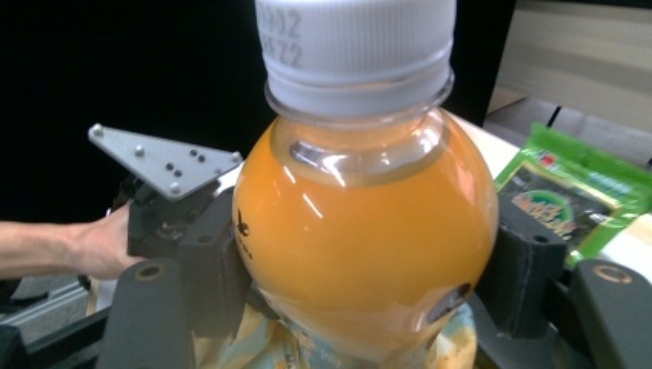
measured distance the white cap located at (354,39) to the spot at (591,176):
0.321m
measured distance the spot at (500,33) to the spot at (503,40):
0.029m
measured distance the spot at (523,79) to the spot at (500,54):
0.422m
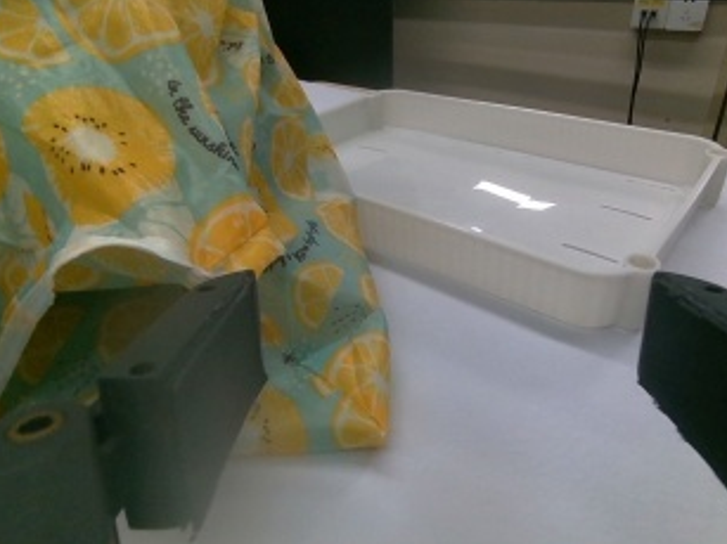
measured distance the garment located at (117,162) to the tray located at (531,206):
0.287m
measured distance the spot at (654,519) to the spot at (403,396):
0.106m
measured distance the spot at (500,98) to the spot at (432,88):
0.266m
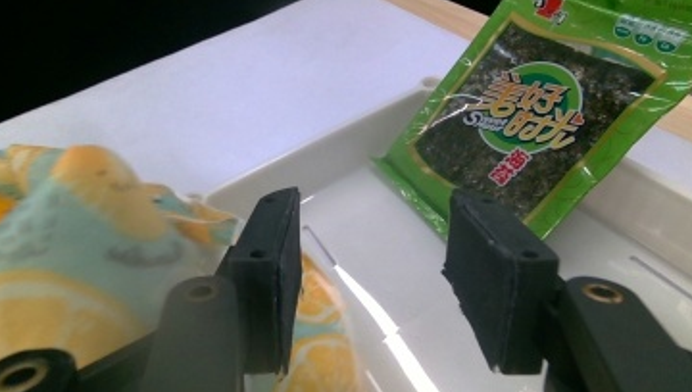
measured distance the spot at (569,58) to the packet located at (544,110):
0.028m
measured distance the spot at (400,16) to the spot at (377,291):
0.306m
measured distance the spot at (506,316) to the spot at (335,62):
0.328m
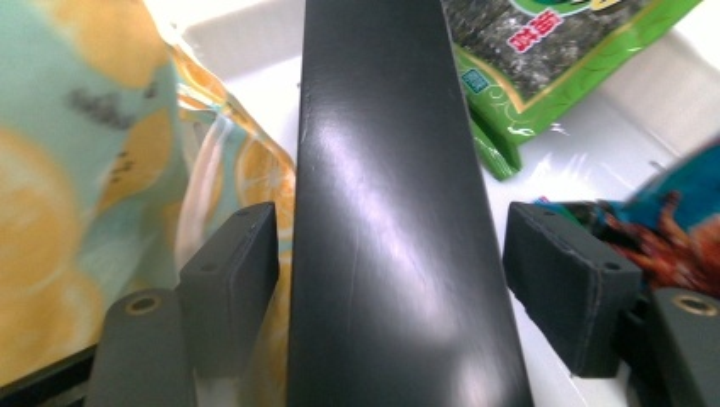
measured distance the spot at (573,73) to the spot at (591,100):
0.041m
measured distance the spot at (291,46) to the spot at (455,27):
0.085m
measured distance the spot at (641,353) to the spot at (231,294):
0.070m
